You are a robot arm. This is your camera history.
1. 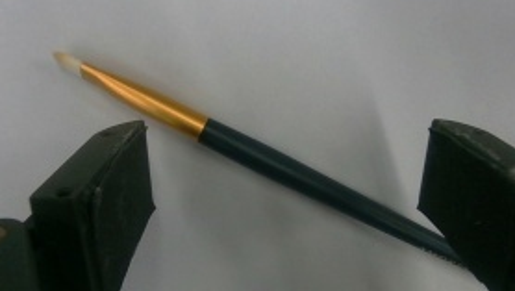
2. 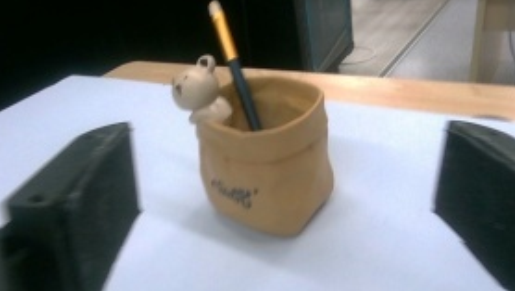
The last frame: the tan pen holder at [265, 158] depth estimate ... 0.213 meters
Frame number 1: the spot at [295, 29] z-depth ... 0.118 meters
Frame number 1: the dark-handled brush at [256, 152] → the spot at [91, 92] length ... 0.050 meters
